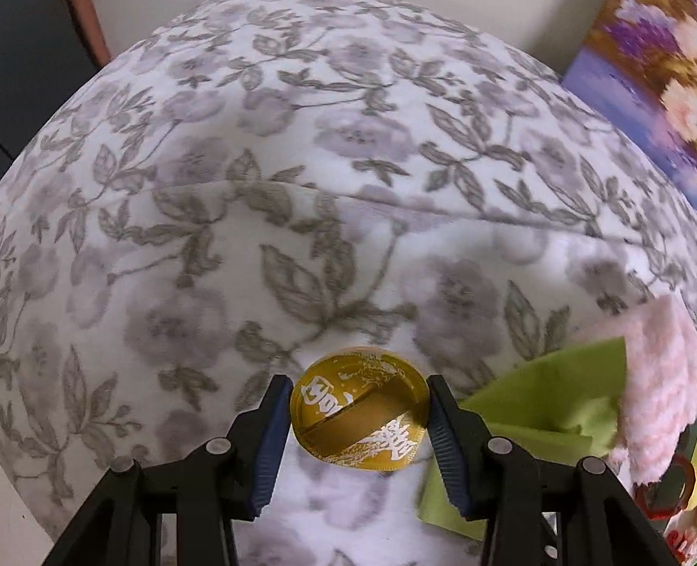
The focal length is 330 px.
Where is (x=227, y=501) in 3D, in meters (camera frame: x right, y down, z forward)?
(-0.028, 0.050, 0.061)

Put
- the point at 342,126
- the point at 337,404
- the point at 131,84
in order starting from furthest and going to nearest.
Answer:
the point at 131,84
the point at 342,126
the point at 337,404

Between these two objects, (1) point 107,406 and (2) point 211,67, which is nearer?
(1) point 107,406

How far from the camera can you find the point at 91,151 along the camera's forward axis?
222mm

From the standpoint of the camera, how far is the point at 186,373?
0.169 metres

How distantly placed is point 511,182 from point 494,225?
0.061 meters

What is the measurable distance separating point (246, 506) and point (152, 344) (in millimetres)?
147

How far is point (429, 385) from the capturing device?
109mm

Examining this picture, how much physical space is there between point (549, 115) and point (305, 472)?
37.5 centimetres

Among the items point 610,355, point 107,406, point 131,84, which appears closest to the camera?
point 610,355

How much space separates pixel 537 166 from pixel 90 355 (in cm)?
36.8

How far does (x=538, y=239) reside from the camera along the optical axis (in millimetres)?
197

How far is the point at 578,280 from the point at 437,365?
131 mm

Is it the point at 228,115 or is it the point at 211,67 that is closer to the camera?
the point at 228,115

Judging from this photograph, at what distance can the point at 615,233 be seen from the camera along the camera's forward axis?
22.1 cm

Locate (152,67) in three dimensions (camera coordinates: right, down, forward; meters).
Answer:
(-0.219, -0.243, 0.265)

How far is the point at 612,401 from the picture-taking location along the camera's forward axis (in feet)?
0.437

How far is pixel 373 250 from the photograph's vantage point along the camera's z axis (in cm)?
19.9

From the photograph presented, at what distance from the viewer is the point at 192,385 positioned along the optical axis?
167 millimetres

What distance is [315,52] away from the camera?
271mm

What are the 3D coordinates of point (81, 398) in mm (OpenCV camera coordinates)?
(-177, 73, 156)

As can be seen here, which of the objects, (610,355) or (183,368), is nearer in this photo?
(610,355)

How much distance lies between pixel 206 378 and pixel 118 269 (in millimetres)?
102
